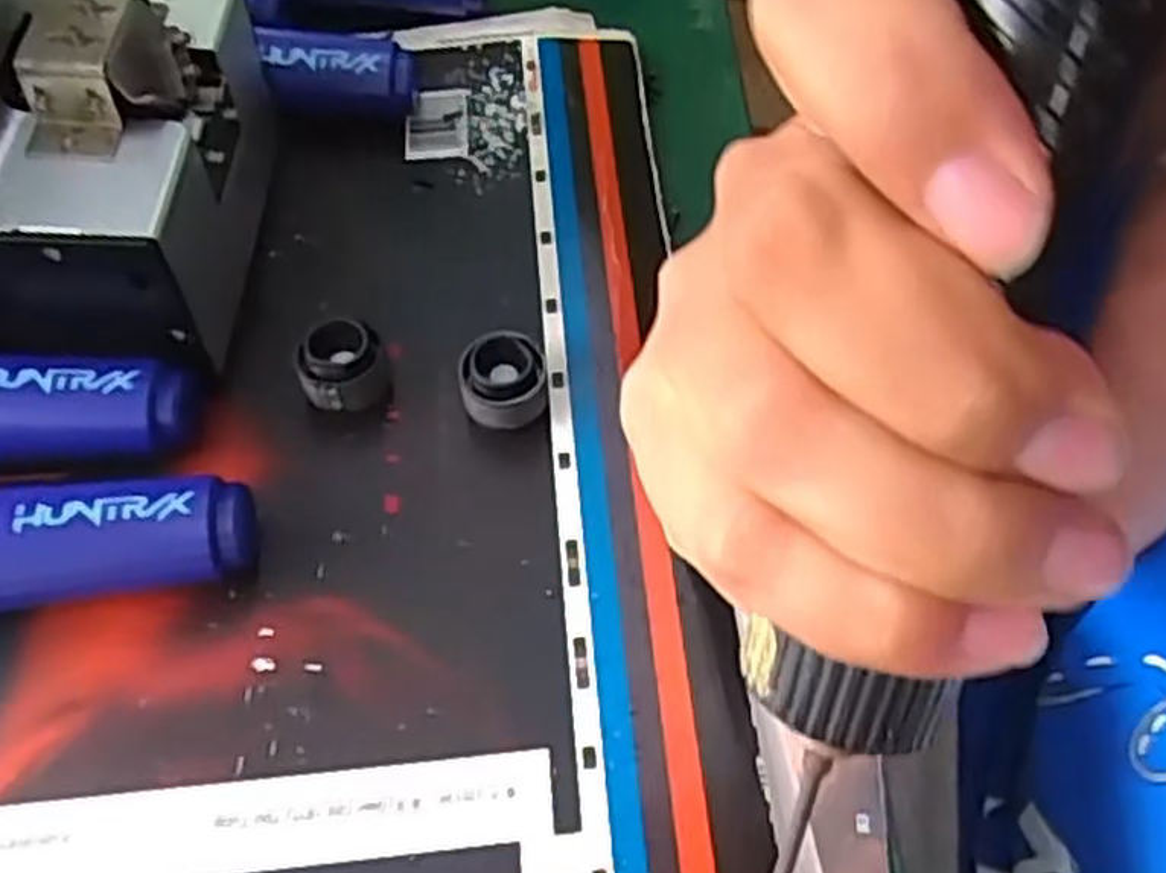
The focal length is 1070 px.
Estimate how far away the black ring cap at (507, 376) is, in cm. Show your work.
Opposite edges: (502, 330), (502, 433)
Actual size ≈ 3.5 cm
Size in the image = 433 - 330 = 103 px
Depth = focal length × actual size / size in the image = 1070 × 3.5 / 103 = 36.4 cm
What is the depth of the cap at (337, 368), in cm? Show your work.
Opposite edges: (343, 317), (343, 417)
Actual size ≈ 3.4 cm
Size in the image = 417 - 317 = 100 px
Depth = focal length × actual size / size in the image = 1070 × 3.4 / 100 = 36.4 cm
